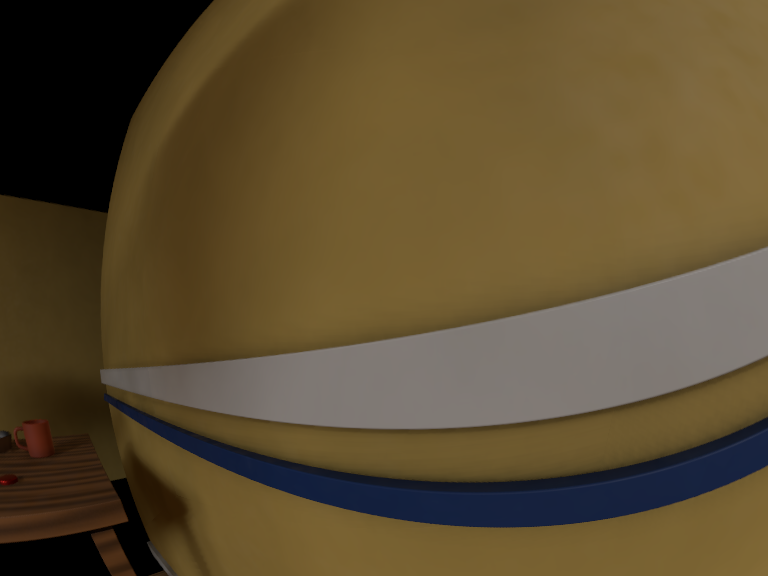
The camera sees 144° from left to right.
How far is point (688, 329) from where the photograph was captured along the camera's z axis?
0.387 feet

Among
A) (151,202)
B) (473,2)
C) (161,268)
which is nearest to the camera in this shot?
(473,2)

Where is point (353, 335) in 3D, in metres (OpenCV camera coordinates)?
(-0.027, 0.042, 0.269)

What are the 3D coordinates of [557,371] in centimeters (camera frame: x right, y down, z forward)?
(10.6, 5.1, 16.1)

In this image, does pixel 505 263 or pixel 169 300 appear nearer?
pixel 505 263

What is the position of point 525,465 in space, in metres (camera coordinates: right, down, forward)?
(0.105, 0.132, 0.185)

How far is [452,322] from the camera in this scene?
224 mm

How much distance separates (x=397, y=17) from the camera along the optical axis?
271 mm

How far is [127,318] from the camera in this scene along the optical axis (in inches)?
28.36

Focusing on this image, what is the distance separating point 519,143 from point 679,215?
135 mm

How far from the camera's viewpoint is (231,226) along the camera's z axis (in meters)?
0.39

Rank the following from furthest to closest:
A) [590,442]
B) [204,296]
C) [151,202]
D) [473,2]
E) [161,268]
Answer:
[151,202] → [161,268] → [204,296] → [473,2] → [590,442]

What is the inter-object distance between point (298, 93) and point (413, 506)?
479mm

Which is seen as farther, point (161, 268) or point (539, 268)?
point (161, 268)

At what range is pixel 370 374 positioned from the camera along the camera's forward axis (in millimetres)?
228

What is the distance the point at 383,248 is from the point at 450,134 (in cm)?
11.5

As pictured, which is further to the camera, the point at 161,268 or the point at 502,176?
the point at 161,268

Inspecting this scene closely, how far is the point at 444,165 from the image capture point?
0.769 ft

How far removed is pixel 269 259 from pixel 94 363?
3.12 metres

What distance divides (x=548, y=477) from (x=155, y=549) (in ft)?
6.31

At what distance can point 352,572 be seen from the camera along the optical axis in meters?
0.25

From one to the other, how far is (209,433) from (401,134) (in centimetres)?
50.8

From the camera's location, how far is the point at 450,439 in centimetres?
21.7
